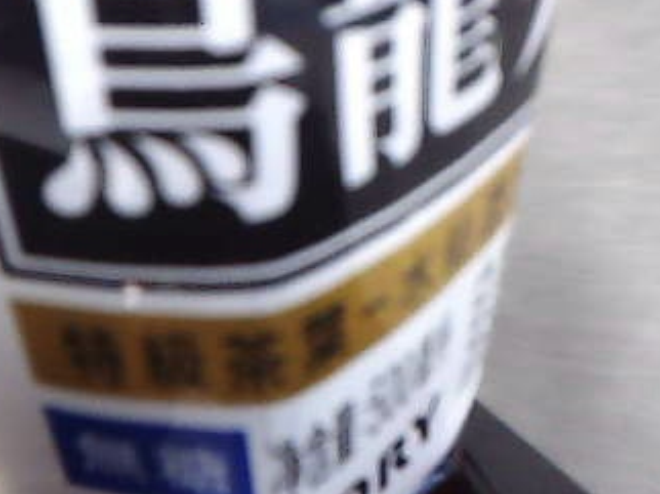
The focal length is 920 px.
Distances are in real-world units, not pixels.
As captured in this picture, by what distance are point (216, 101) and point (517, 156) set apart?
32mm

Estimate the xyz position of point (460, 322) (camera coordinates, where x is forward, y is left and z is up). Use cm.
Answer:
(7.7, -1.1, -0.6)

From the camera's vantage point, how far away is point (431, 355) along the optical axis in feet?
0.245

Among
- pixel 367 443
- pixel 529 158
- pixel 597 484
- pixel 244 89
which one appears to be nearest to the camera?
pixel 244 89

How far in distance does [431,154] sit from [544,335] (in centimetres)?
19.8

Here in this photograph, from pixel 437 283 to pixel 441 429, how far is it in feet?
0.059

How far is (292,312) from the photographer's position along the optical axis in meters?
0.061

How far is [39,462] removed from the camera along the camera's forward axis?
0.230 ft

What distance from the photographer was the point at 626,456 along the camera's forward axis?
22.8cm

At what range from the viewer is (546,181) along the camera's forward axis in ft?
0.976

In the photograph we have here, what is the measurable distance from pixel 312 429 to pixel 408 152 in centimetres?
2.2

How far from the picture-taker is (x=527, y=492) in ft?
0.295

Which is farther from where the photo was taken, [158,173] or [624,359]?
[624,359]

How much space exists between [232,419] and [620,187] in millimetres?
253

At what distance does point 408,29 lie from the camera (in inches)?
2.20

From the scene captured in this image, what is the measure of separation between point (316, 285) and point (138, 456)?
0.019 m

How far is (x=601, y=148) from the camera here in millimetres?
310

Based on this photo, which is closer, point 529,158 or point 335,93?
point 335,93

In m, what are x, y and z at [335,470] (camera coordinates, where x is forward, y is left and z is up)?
(0.072, 0.000, -0.017)

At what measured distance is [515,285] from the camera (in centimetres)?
26.4

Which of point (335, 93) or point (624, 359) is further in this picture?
point (624, 359)

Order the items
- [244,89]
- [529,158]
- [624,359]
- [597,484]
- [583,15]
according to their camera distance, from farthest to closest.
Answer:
1. [583,15]
2. [529,158]
3. [624,359]
4. [597,484]
5. [244,89]

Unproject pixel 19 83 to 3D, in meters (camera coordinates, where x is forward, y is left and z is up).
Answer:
(0.051, 0.018, 0.009)
